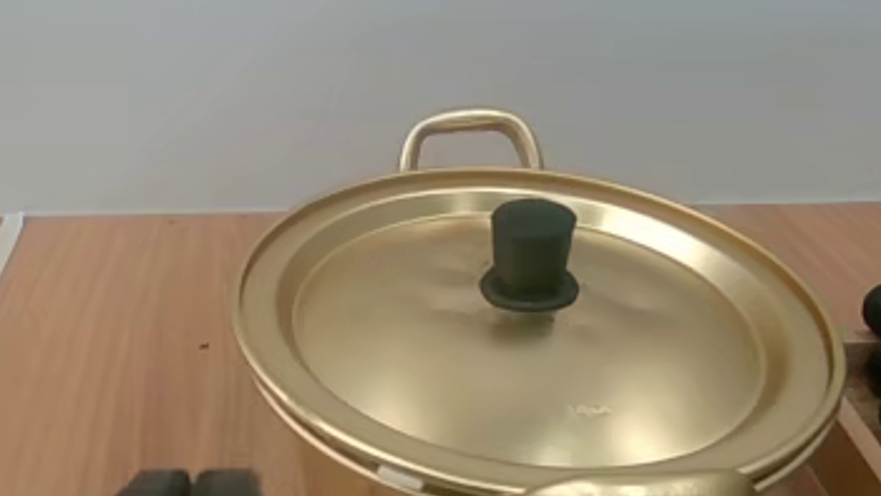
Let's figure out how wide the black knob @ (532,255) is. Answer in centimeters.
2.1 cm.
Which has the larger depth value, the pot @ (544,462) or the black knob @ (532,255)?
The black knob.
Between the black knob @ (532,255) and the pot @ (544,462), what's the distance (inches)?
2.5 in.
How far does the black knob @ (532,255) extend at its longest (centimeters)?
3.1 cm.
